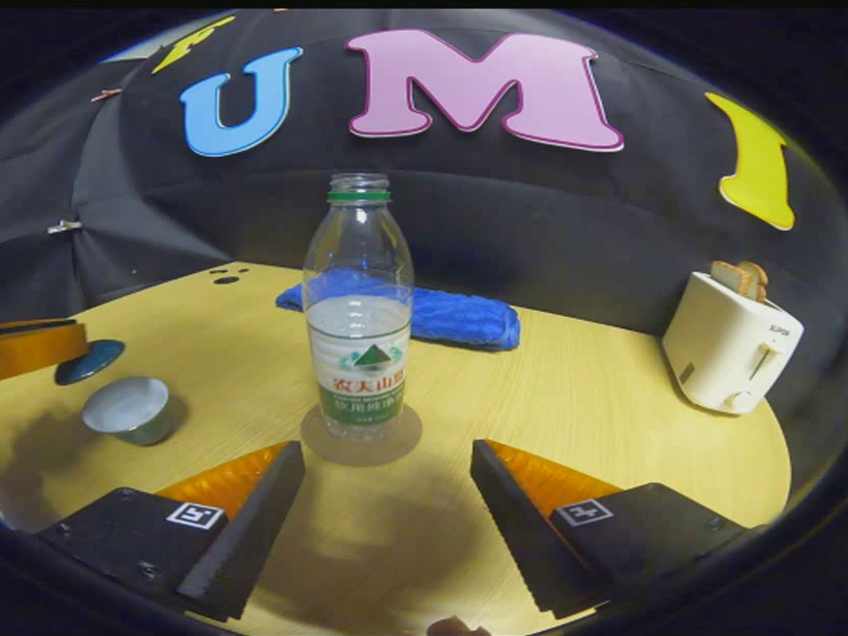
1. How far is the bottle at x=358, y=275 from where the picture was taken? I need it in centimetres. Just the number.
15.8
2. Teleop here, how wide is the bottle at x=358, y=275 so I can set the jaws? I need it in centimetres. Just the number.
5.8
